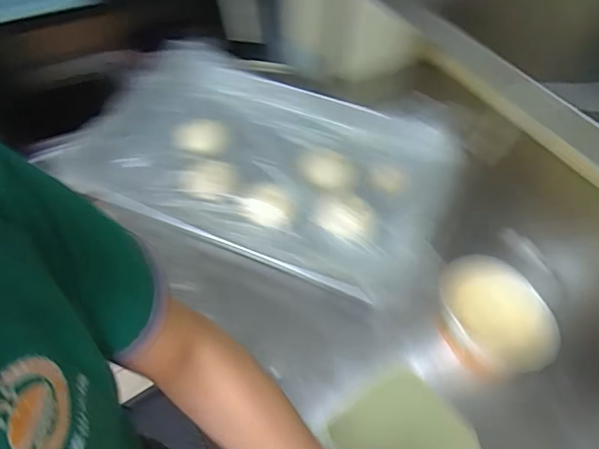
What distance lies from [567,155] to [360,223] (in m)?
0.484

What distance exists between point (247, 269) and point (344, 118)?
38.5 cm

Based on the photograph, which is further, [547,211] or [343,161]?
[547,211]

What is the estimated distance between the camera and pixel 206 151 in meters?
0.855

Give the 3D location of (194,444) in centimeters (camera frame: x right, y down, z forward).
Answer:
(-29.4, 61.9, 128.9)

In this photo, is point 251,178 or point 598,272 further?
point 598,272

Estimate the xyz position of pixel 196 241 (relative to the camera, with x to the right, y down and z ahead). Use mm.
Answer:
(-168, 29, 748)

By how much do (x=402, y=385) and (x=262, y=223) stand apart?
33.0 cm

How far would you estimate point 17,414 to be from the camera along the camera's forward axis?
22.2 centimetres

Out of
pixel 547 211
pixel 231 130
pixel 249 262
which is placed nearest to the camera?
pixel 249 262

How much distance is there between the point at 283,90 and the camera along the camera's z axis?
0.947 metres

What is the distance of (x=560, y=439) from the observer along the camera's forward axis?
0.683m

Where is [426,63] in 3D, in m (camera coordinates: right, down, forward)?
(0.280, -0.356, 1.015)

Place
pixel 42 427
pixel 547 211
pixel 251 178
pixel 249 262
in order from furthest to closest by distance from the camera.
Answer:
1. pixel 547 211
2. pixel 251 178
3. pixel 249 262
4. pixel 42 427

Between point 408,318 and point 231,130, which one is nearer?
point 408,318

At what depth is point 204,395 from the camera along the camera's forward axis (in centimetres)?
37.6

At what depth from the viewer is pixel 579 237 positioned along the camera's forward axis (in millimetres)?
1012

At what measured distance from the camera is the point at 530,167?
0.983 metres

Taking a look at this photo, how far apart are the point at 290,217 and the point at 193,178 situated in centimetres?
19.2

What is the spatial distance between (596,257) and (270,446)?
0.940m

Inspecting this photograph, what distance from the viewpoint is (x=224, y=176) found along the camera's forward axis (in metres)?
0.807

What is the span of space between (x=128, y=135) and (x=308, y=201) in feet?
1.213

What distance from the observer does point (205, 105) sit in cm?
93.9
